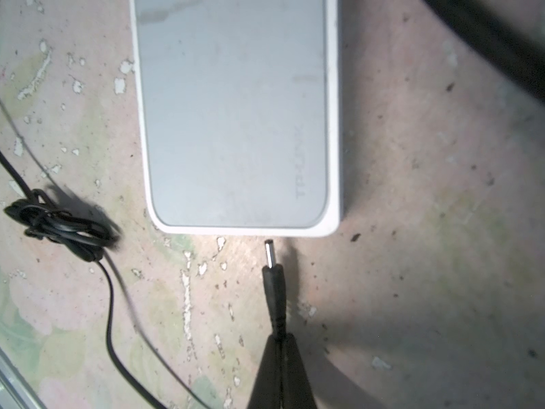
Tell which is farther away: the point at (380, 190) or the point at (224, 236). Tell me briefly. Looks like the point at (224, 236).
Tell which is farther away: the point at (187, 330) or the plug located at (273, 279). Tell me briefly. Looks like the point at (187, 330).
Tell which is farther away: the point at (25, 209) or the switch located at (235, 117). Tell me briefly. Looks like the point at (25, 209).
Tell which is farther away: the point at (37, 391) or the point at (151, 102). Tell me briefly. Looks like the point at (37, 391).
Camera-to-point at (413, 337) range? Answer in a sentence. The camera is 7.9 cm from the point at (413, 337).
